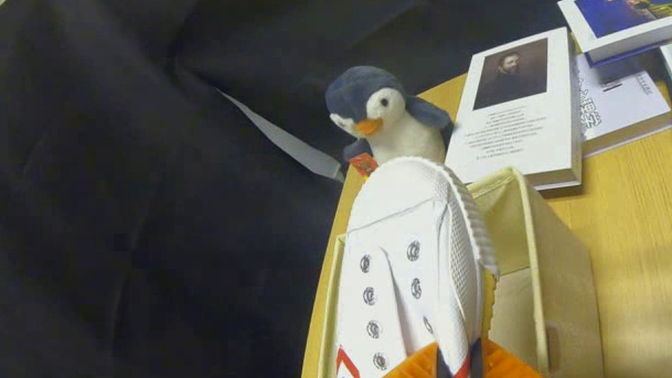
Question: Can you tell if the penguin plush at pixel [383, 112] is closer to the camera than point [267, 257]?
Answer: yes

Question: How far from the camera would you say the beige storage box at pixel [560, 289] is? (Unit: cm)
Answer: 18.7 cm

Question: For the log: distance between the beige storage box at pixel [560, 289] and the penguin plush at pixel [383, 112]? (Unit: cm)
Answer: 33.1 cm

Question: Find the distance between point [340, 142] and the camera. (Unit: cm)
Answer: 112.9 cm

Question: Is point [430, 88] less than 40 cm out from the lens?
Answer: no

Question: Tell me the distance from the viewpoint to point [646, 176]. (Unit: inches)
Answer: 10.9 in

